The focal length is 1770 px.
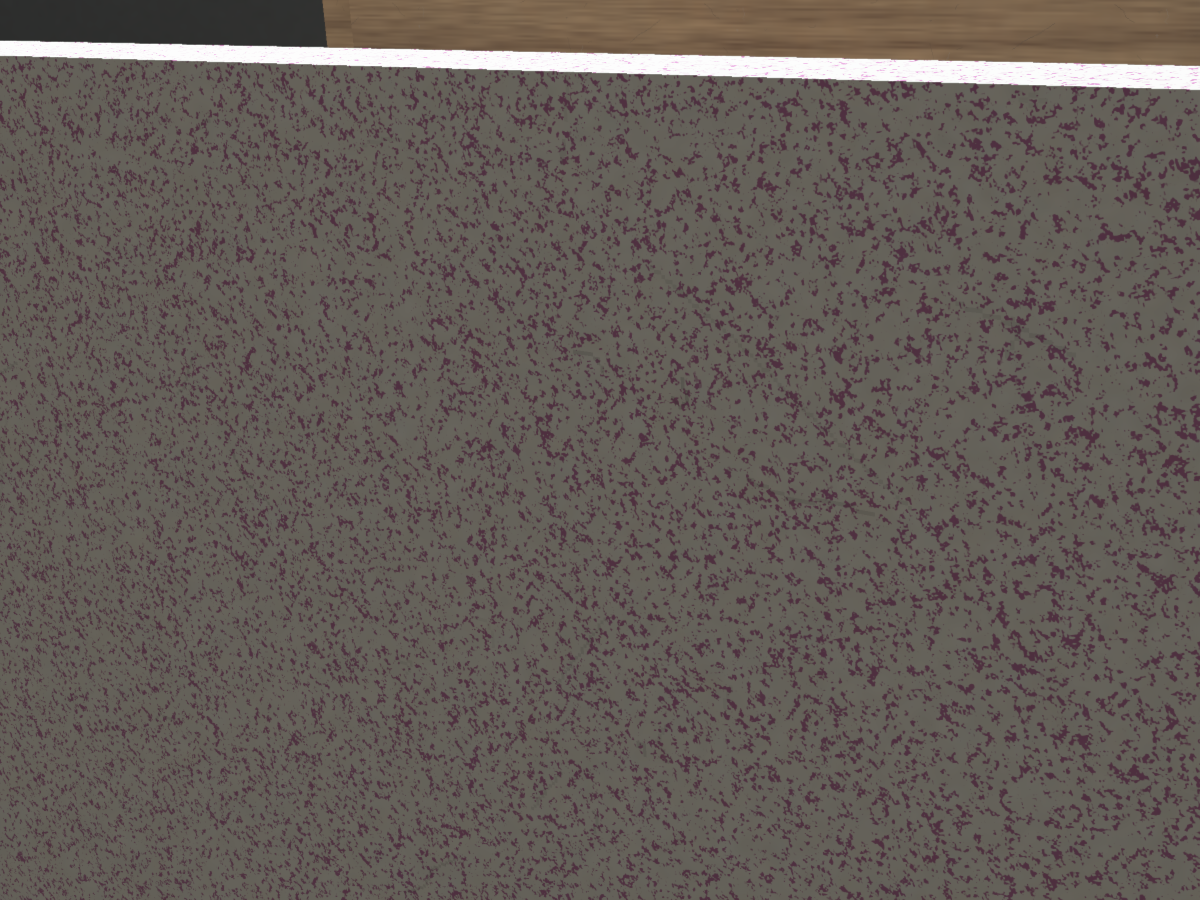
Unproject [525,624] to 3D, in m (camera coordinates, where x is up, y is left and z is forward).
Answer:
(-0.030, 0.013, 0.306)

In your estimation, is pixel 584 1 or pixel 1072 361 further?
pixel 584 1

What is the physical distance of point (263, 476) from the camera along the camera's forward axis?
335 mm

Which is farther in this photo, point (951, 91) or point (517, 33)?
point (517, 33)

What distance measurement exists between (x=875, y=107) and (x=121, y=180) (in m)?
0.16

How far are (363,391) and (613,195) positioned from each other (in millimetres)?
68

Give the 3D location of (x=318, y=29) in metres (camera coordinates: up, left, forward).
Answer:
(0.968, 0.648, 4.084)

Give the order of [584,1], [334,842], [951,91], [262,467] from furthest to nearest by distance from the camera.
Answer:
[584,1] → [334,842] → [262,467] → [951,91]

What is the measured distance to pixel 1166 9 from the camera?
527 millimetres

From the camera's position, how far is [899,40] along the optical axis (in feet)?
1.90

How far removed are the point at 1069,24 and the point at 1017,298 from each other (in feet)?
1.12

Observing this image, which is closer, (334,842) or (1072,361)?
(1072,361)

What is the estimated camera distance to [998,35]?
560 mm

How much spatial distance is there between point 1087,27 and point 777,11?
110 millimetres

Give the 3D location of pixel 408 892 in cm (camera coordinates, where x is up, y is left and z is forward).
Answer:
(-8.6, 3.7, 34.7)

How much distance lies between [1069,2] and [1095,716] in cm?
35.3

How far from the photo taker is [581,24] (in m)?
0.65

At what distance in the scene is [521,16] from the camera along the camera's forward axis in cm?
66.9

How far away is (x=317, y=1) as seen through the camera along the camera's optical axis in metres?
4.06

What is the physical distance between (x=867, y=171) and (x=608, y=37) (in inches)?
16.68

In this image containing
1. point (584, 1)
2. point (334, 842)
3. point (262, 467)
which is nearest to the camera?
point (262, 467)

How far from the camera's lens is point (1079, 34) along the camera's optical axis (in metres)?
0.54

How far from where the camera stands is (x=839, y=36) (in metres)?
0.59
